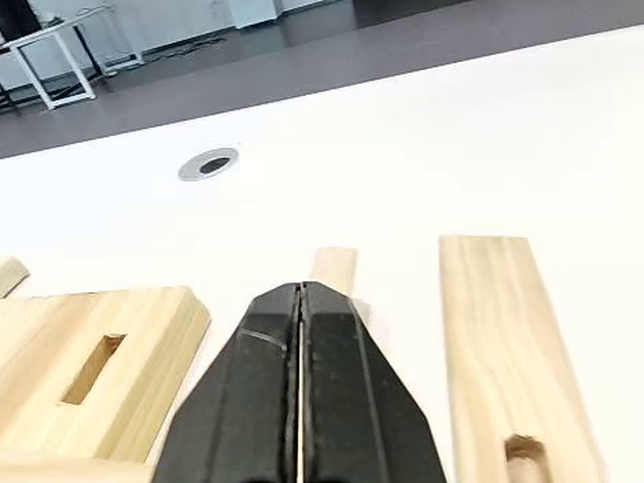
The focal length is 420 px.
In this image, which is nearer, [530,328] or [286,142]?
[530,328]

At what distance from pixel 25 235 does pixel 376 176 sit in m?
0.302

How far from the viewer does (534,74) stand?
14.20 inches

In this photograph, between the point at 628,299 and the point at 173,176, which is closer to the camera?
the point at 628,299

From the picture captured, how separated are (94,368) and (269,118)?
0.321 metres

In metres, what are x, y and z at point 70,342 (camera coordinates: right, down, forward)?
(-0.115, 0.046, 0.184)

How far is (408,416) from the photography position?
0.198ft

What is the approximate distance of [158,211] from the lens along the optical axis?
0.327 m

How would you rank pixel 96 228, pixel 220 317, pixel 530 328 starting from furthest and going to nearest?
pixel 96 228 > pixel 220 317 > pixel 530 328

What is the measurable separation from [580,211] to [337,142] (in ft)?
0.628

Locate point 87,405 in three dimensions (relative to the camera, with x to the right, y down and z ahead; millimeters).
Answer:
(-90, 63, 154)

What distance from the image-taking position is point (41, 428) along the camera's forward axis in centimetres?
14.9

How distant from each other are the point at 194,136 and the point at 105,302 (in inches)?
11.33

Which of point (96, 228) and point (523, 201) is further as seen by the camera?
point (96, 228)

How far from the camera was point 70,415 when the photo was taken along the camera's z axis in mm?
152

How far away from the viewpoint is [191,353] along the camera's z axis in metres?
0.187

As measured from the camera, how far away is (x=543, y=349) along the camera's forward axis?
0.448 ft

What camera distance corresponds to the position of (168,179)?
373 mm

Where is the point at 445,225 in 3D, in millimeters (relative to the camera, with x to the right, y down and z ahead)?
(67, -8, 230)

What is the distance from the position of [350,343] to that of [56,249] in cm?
32.3

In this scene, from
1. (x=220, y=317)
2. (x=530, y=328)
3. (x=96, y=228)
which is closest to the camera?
(x=530, y=328)

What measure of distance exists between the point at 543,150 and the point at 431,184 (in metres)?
0.070

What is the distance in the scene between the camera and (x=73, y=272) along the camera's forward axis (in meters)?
0.282
